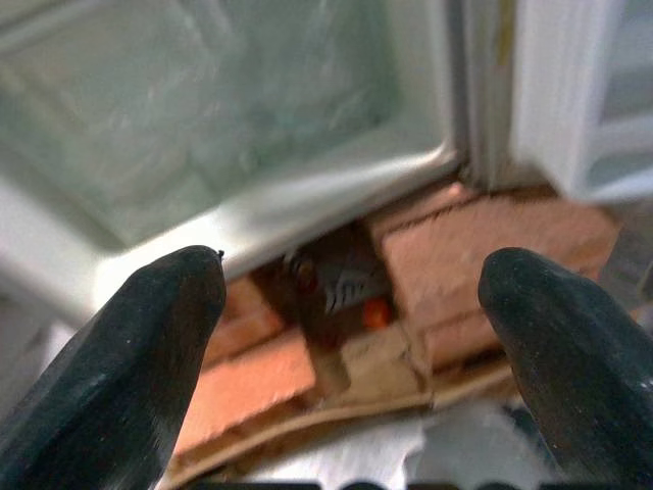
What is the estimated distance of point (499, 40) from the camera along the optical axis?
0.290m

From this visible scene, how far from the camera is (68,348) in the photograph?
0.062 meters

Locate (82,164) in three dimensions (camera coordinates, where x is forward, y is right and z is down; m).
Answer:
(0.403, -0.240, -0.078)

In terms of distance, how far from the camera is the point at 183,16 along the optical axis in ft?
1.141

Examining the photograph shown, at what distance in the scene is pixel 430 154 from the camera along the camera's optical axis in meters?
0.437

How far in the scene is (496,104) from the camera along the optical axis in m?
0.332

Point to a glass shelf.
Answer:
(204, 113)

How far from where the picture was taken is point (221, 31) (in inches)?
14.46

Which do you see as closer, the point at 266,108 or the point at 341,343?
the point at 266,108

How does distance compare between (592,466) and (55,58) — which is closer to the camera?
(592,466)

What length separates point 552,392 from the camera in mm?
76

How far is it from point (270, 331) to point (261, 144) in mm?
251

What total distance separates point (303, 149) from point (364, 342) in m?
0.291

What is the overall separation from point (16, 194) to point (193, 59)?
20.4 cm

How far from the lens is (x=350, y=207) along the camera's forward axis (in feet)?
1.437

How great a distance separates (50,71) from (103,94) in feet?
0.132

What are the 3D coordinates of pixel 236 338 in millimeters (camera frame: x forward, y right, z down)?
(553, -123, 124)

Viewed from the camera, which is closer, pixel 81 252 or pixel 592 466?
pixel 592 466
